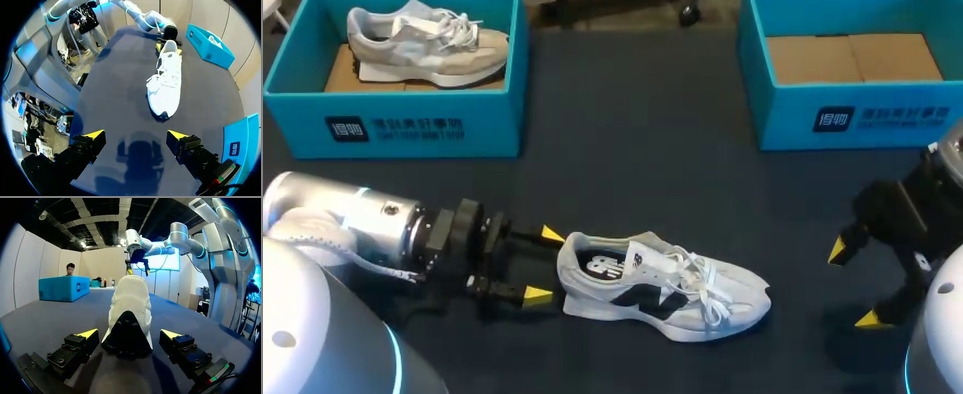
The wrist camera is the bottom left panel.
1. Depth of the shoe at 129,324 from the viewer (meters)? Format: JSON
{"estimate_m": 0.103}
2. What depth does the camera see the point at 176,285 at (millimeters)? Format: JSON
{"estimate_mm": 2361}
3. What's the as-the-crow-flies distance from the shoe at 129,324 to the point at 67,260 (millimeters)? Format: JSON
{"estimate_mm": 2916}
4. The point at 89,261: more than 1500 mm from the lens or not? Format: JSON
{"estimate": true}
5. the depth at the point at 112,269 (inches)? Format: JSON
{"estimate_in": 91.9}
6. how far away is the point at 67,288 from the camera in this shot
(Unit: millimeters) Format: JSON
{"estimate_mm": 368}
